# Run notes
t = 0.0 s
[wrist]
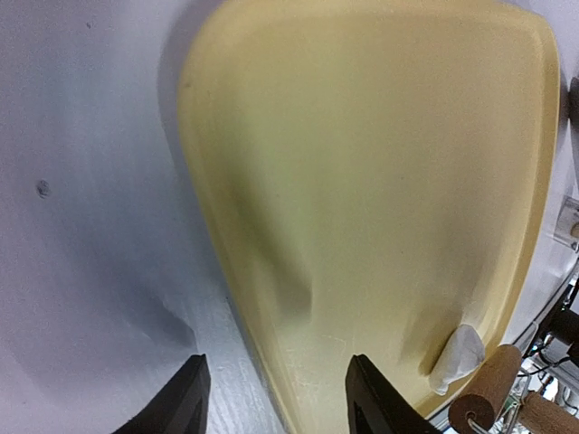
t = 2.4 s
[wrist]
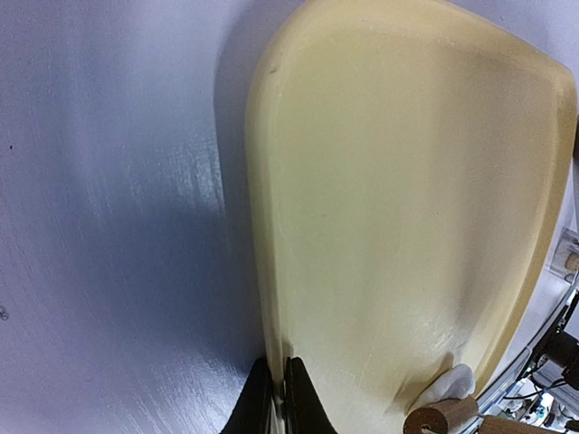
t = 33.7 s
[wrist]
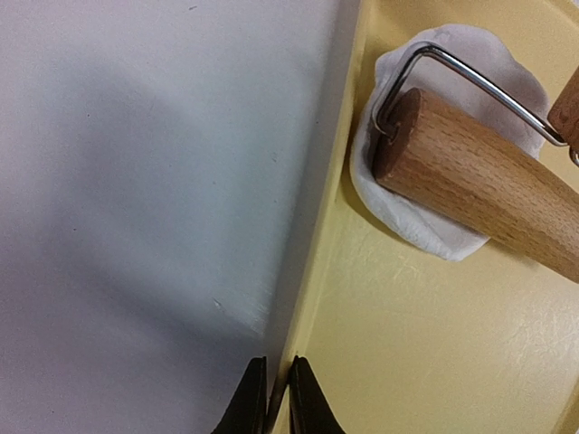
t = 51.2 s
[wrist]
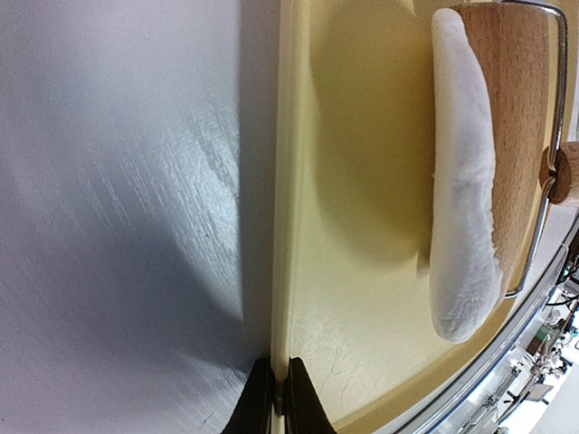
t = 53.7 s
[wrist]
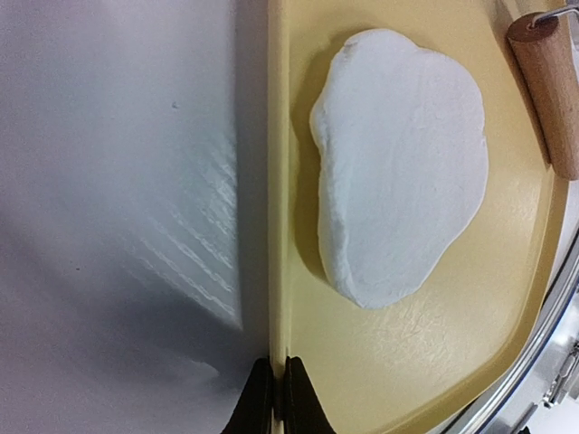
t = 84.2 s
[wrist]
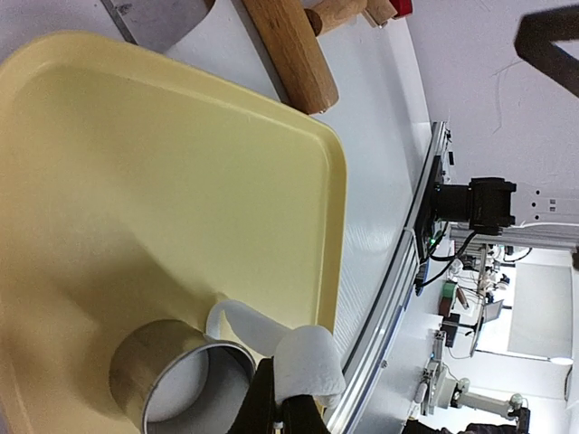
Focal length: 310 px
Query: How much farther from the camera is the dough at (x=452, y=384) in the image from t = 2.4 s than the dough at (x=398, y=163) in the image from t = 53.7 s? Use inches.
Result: 3.2
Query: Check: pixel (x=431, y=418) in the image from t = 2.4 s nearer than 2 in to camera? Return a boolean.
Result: False
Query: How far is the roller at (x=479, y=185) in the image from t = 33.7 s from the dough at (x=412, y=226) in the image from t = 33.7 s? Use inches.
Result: 1.0
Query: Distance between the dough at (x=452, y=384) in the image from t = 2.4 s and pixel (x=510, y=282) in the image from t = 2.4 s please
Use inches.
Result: 3.5
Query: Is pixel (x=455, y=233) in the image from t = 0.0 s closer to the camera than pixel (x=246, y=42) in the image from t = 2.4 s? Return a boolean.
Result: False
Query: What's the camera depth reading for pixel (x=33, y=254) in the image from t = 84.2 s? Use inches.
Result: 3.3
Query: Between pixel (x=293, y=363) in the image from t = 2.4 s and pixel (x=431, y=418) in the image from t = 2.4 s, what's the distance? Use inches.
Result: 5.2
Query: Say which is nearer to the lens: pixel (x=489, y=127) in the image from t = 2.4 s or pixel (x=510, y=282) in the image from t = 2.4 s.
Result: pixel (x=489, y=127) in the image from t = 2.4 s
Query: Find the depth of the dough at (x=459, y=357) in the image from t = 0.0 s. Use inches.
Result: 6.9
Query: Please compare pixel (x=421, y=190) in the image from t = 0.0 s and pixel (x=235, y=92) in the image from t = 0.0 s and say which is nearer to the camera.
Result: pixel (x=235, y=92) in the image from t = 0.0 s
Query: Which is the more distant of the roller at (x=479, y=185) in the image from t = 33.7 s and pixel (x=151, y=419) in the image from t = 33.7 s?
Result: pixel (x=151, y=419) in the image from t = 33.7 s
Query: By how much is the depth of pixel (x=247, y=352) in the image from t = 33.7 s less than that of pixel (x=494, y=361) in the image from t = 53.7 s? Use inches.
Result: 3.1
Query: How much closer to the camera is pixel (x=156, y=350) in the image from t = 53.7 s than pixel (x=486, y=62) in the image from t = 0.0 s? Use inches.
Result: 1.4
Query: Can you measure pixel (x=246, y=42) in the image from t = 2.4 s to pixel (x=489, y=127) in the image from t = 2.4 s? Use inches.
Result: 4.5
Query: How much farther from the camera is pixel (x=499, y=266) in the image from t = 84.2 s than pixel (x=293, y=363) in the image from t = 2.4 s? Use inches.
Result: 92.1
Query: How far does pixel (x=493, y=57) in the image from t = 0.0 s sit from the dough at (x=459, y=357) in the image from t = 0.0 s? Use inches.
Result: 7.5
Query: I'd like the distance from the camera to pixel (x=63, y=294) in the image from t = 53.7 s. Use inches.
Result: 2.6
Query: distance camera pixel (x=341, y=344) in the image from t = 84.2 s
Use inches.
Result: 11.1
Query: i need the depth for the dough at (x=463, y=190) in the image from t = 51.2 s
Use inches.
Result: 3.1
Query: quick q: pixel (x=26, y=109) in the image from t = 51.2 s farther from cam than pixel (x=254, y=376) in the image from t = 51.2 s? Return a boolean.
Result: False
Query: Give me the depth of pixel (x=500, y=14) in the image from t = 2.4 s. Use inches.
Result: 3.6
